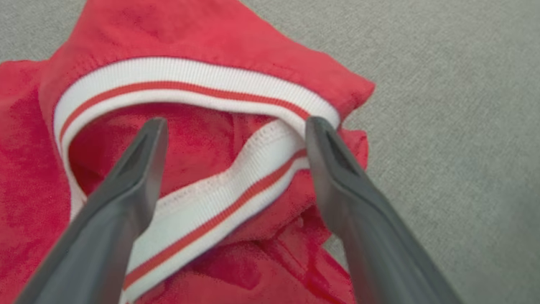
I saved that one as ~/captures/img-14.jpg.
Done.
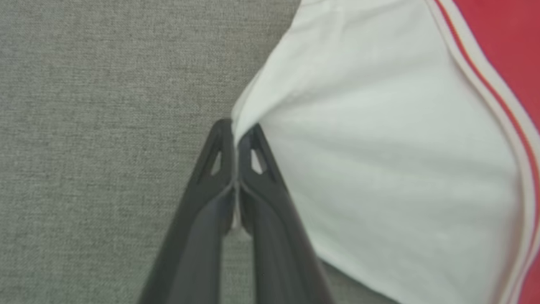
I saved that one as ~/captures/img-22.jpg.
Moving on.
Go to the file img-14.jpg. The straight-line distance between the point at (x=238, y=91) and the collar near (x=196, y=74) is 1.7 centimetres.
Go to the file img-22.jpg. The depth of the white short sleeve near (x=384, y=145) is 14.7 centimetres.
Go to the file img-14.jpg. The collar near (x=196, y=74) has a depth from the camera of 12.3 centimetres.
